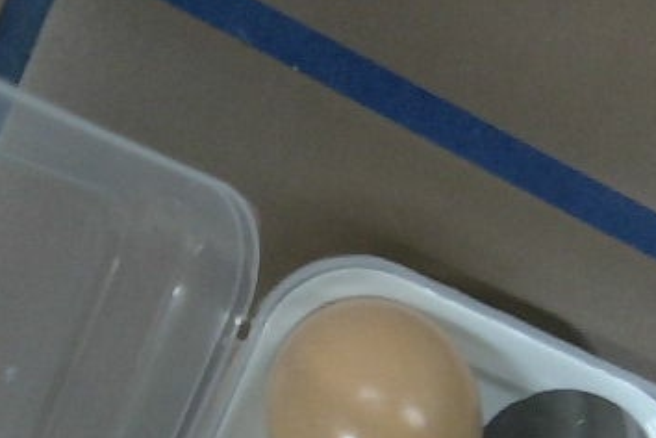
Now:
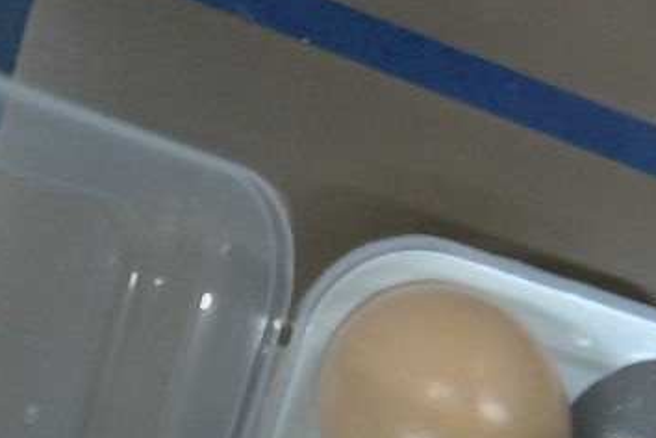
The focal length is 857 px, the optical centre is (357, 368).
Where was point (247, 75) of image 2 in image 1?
[239, 92]
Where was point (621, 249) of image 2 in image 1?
[557, 288]
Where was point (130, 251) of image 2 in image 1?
[115, 239]
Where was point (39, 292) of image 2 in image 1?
[28, 265]
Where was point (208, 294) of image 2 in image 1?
[180, 285]
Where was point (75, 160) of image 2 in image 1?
[74, 149]
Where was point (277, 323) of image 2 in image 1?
[237, 319]
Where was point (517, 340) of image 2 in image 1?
[443, 359]
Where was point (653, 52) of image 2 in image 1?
[603, 116]
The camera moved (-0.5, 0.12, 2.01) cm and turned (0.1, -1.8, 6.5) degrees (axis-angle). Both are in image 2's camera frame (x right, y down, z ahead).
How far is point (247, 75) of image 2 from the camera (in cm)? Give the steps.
Match in image 1: (239, 92)
Lens distortion: small
Corrected for the turn = (239, 92) rotated by (-0.1, 1.8, -6.5) degrees = (236, 108)
Shift in y = 108 - 75 = 33 px
Pixels from centre = 108 - 368 = -260 px
Depth = (focal length * move down - pixels from centre * move ahead) / shift = (857 * 0.12 - (-260) * 2.01) / 33 = (102.84 - (-522.6)) / 33 = 625.44 / 33 = 19.0 cm
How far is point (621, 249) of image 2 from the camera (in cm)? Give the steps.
Match in image 1: (557, 288)
Lens distortion: small
Corrected for the turn = (557, 288) rotated by (-0.1, 1.8, -6.5) degrees = (575, 265)
Shift in x = 575 - 621 = -46 px
Pixels from centre = 575 - 357 = 218 px
Depth = (focal length * move right - pixels from centre * move ahead) / shift = (857 * (-0.5) - 218 * 2.01) / (-46) = (-428.5 - 438.18) / (-46) = -866.68 / (-46) = 18.8 cm
